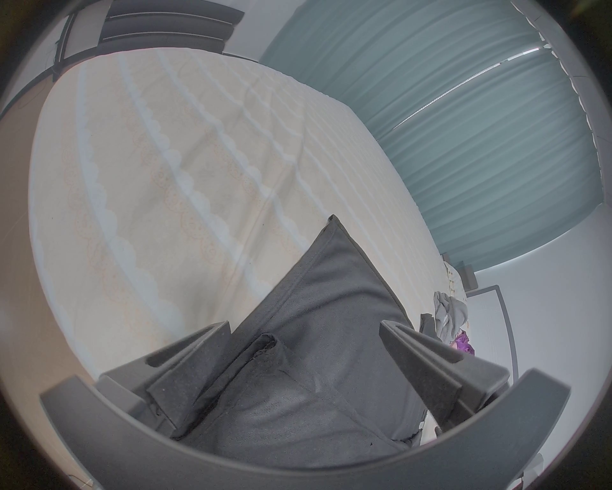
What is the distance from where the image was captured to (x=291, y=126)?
0.949 ft

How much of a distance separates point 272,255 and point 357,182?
1.061 ft

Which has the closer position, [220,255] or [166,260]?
[166,260]

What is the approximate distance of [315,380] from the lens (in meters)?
0.136

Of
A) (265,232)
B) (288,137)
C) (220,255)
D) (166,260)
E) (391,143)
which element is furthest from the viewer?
(391,143)

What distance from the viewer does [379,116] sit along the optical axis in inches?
44.28

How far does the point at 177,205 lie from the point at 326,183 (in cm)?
23.9

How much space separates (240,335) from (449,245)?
2013mm

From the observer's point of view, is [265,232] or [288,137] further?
[288,137]

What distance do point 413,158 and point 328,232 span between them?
149.5 cm

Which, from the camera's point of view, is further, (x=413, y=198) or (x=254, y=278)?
(x=413, y=198)

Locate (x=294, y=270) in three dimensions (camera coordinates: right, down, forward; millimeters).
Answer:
(-11, 27, 178)

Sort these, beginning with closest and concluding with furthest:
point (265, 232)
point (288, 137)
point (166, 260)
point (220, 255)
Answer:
point (166, 260)
point (220, 255)
point (265, 232)
point (288, 137)

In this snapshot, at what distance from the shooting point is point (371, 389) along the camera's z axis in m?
0.176

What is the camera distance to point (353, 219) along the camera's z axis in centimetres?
30.8

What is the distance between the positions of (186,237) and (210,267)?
1.26 inches

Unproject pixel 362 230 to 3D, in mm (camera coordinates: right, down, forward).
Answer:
(116, -30, 318)

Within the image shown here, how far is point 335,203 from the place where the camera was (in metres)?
0.284

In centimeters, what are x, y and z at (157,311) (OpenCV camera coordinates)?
(-10.5, 4.7, 8.8)

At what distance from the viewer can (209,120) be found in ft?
0.545

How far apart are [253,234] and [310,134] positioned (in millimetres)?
302

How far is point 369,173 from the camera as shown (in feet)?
1.642

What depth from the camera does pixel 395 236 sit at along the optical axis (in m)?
0.436
